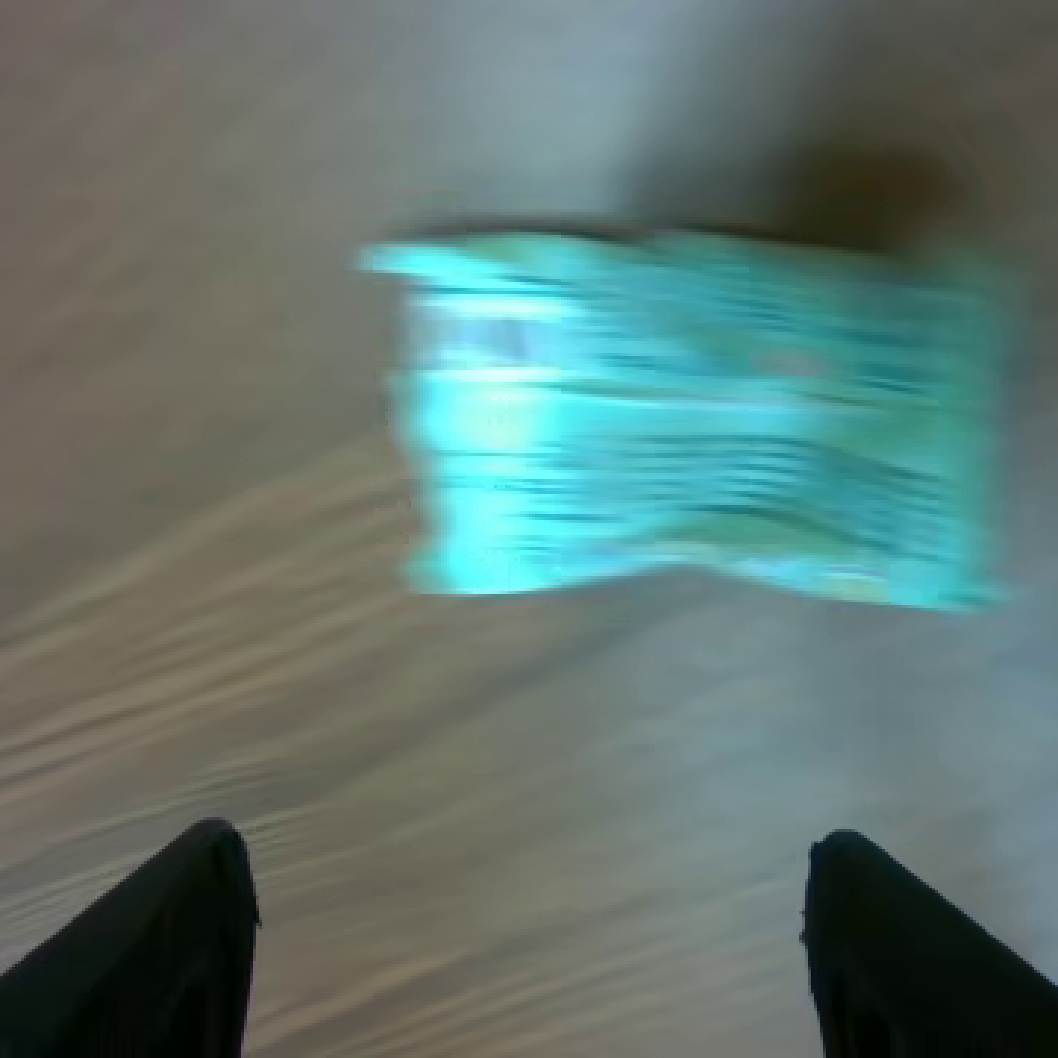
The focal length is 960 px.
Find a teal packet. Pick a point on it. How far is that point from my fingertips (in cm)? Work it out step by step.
Where the fingertips would meet: at (551, 875), depth ≈ 9.5 cm
Teal packet: at (689, 398), depth ≈ 18.6 cm
Forward = object depth - fingertip depth = 18.6 - 9.5 = 9.1 cm
Right of the fingertips ≈ 2.7 cm
Down from the fingertips ≈ -6.0 cm
Distance = √(forward² + right² + down²) = √(9.1² + 2.7² + (-6.0)²) = 11.2 cm
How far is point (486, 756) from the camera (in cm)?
27.0
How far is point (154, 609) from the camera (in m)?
0.265
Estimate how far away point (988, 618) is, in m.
0.223
